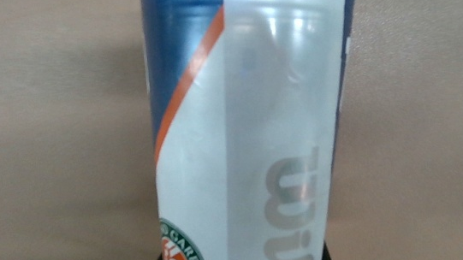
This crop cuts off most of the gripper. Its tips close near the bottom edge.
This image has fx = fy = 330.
Measured at the fingertips, my distance to the tennis can at column 250, row 127 is 9 cm.
